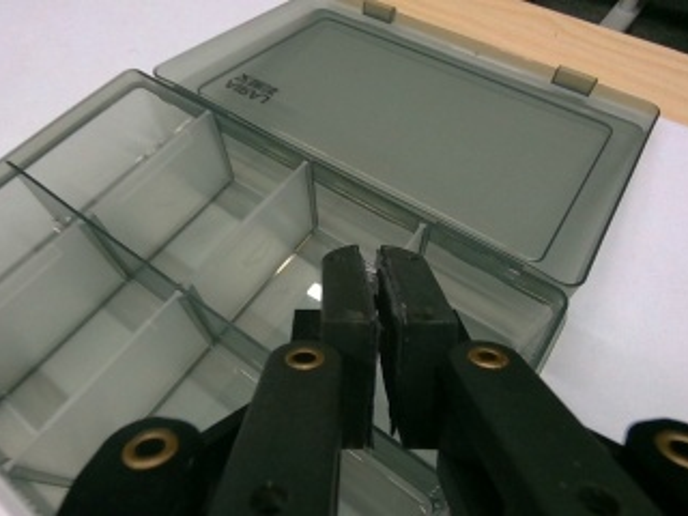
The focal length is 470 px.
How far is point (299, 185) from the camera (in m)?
0.171
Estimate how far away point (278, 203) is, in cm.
16.5
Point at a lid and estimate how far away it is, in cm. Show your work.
Location: (491, 138)
Edges: (237, 29), (618, 199)
Apparent size = √((618 - 237)² + (199 - 29)²) = 417 px
Real size ≈ 20.3 cm
Depth = focal length × real size / apparent size = 470 × 20.3 / 417 = 22.9 cm
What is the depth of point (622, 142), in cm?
20.8
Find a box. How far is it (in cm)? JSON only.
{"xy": [91, 289], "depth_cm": 17.7}
